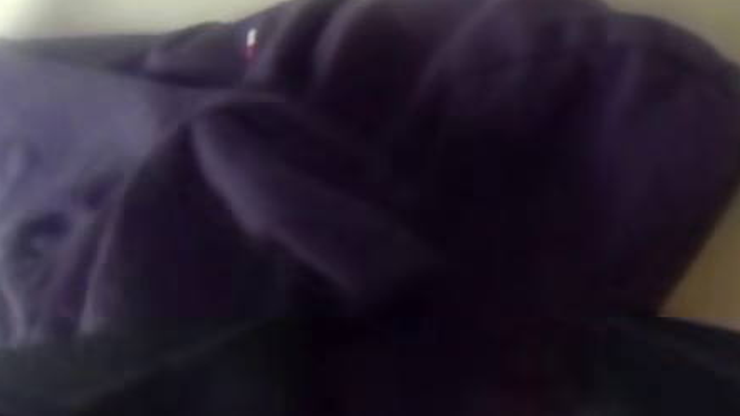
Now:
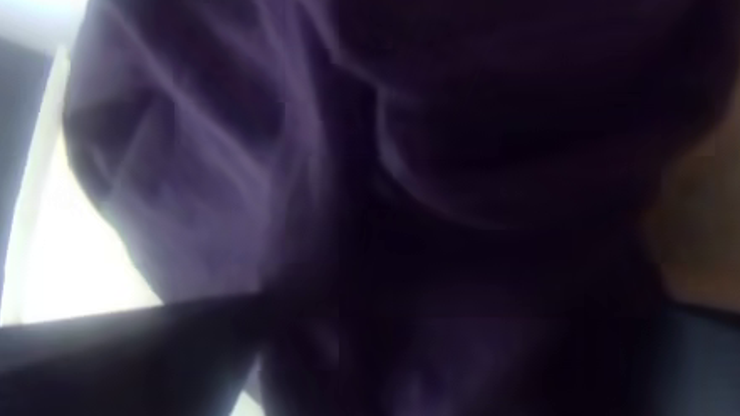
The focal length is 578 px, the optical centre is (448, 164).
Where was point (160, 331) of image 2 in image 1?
on the gripper
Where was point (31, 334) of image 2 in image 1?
on the gripper
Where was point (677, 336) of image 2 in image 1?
on the gripper
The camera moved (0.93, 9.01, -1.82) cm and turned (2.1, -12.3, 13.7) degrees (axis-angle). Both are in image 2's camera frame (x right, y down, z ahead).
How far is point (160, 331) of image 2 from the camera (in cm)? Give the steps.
Match in image 1: it moves with the camera, so can't triangulate
Depth: about 7.3 cm
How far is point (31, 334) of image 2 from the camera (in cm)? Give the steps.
Match in image 1: it moves with the camera, so can't triangulate
Depth: about 5.6 cm
